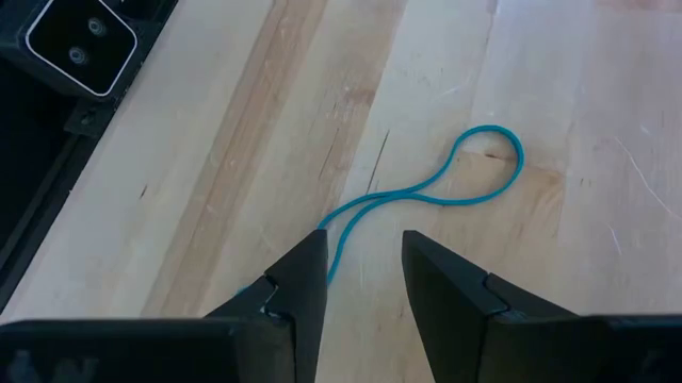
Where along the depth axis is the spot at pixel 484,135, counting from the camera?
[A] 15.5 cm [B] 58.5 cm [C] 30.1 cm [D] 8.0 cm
A
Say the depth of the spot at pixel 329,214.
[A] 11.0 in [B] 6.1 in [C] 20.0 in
B
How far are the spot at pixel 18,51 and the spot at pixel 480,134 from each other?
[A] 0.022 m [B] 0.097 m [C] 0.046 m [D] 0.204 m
D
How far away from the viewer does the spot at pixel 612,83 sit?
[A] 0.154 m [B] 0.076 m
A
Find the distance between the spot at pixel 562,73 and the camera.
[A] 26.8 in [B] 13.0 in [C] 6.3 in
C
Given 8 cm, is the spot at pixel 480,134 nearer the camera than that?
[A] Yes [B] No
B
